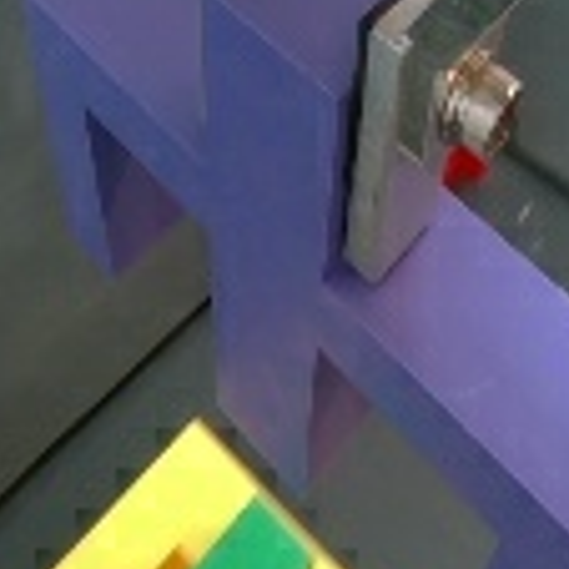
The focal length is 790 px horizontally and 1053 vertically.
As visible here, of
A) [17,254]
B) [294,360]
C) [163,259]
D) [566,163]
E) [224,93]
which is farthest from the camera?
[566,163]

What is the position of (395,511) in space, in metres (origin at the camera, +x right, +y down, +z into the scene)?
(0.066, 0.101, 0.468)

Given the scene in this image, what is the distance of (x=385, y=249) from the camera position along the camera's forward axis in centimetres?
13.6

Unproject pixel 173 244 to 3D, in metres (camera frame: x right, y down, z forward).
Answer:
(-0.074, -0.020, 0.525)

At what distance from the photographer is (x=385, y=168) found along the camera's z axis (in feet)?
0.40

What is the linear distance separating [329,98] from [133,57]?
0.07 meters

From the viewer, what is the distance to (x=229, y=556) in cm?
35.3

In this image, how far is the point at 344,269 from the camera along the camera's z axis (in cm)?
14.6

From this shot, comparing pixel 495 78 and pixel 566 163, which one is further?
pixel 566 163

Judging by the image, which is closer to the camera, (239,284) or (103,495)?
(239,284)

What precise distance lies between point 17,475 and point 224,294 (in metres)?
0.32

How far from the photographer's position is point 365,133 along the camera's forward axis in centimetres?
12.2

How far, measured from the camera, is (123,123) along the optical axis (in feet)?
0.57

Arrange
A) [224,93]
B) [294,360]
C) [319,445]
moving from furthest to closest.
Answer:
[319,445]
[294,360]
[224,93]

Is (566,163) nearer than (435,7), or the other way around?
(435,7)

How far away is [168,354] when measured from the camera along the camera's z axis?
521mm

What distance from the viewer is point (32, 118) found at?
47.2 cm

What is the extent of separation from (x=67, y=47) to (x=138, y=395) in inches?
13.41

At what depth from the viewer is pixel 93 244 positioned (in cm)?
22.5

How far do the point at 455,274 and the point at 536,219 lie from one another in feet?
1.64

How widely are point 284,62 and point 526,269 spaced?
0.185 feet

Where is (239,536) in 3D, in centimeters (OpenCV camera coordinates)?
(-2.1, 8.7, 35.9)

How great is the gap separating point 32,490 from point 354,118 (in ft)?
1.27
